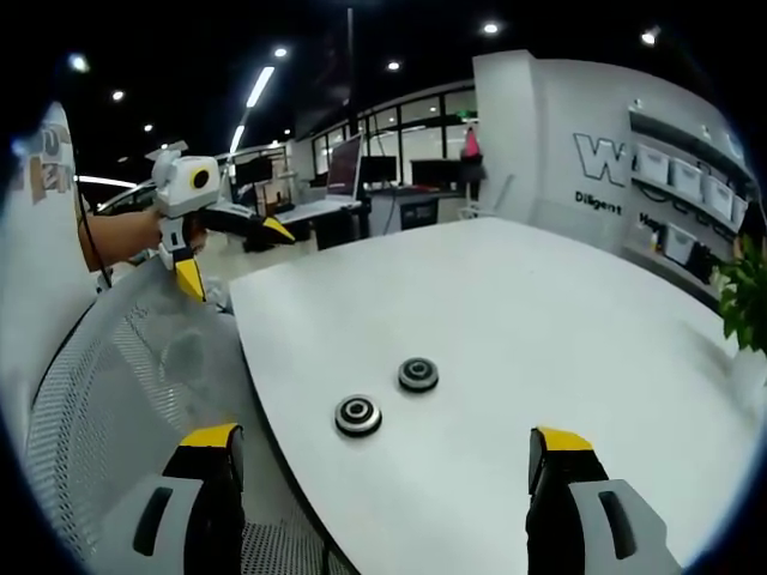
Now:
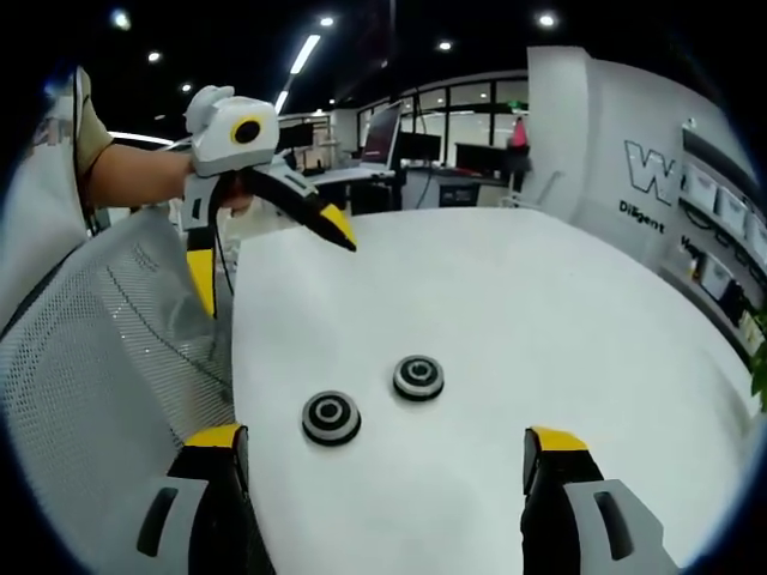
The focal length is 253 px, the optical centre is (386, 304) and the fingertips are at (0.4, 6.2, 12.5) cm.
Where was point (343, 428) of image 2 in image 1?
[369, 421]
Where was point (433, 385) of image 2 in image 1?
[430, 378]
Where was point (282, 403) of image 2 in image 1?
[310, 410]
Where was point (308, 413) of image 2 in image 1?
[340, 412]
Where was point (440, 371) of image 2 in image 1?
[434, 368]
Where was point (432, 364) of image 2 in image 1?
[427, 363]
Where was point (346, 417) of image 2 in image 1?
[371, 413]
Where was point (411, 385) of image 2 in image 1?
[413, 380]
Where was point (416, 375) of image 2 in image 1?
[416, 372]
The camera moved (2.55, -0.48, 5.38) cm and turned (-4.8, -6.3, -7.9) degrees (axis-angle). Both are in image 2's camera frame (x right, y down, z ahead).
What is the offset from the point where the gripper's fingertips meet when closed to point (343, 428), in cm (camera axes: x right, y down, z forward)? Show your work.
Match in image 1: (369, 421)
Lens distortion: small
Without the rotation = (369, 421) rotated by (4.8, 6.3, 7.9) degrees = (383, 394)
Parallax in x = 383 - 343 = 40 px
Pixels from centre = 383 - 386 = -3 px
Depth = (focal length * move right - pixels from centre * move ahead) / parallax = (253 * 2.55 - (-3) * 5.38) / 40 = (645.15 - (-16.14)) / 40 = 661.29 / 40 = 16.5 cm
Right of the camera ≈ -3.1 cm
Down from the camera ≈ 8.9 cm
Offset = (right, down, depth) - fingertips = (-3.1, 8.9, 16.5) - (0.4, 6.2, 12.5) = (-3.5, 2.7, 4.0) cm
Between the fingers? no
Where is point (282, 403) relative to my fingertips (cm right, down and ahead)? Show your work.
Match in image 1: (310, 410)
Lens distortion: large, but it has little effect on this depth
Without the rotation = (310, 410) rotated by (4.8, 6.3, 7.9) degrees = (330, 375)
Parallax in x = 330 - 282 = 48 px
Pixels from centre = 330 - 386 = -56 px
Depth = (focal length * move right - pixels from centre * move ahead) / parallax = (253 * 2.55 - (-56) * 5.38) / 48 = (645.15 - (-301.28)) / 48 = 946.43 / 48 = 19.7 cm
Right of the camera ≈ -9.2 cm
Down from the camera ≈ 8.7 cm
Offset = (right, down, depth) - fingertips = (-9.2, 8.7, 19.7) - (0.4, 6.2, 12.5) = (-9.6, 2.5, 7.2) cm
Between the fingers? no
